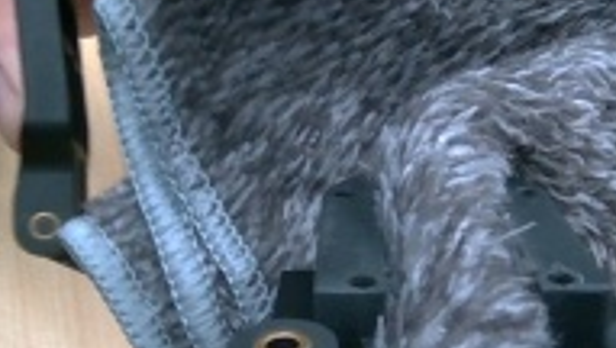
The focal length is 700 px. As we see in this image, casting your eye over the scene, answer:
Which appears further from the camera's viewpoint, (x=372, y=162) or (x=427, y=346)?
(x=372, y=162)

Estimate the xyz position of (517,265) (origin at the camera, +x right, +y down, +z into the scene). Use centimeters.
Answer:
(2.3, 1.0, 7.6)

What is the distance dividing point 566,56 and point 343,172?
0.113ft

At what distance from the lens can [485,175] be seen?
0.084 m

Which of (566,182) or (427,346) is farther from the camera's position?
(566,182)

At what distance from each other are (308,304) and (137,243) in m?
0.026

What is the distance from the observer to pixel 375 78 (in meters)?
0.096

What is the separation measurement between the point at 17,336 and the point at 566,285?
204mm

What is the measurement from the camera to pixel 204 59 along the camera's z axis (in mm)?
97

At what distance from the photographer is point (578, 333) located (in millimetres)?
74

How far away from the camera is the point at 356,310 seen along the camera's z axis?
76 millimetres

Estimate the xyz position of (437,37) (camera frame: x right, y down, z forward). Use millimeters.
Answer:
(18, -19, 95)

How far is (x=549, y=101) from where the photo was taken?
0.091 m

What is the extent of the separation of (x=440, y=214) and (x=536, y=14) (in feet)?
0.112

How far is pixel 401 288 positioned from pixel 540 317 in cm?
1.5

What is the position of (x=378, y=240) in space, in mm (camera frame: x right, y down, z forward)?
(9, 8, 86)

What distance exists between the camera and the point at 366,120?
0.096m

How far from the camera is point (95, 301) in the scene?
0.247 meters

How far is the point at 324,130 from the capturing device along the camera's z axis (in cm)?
9.6

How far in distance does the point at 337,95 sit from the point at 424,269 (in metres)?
0.031
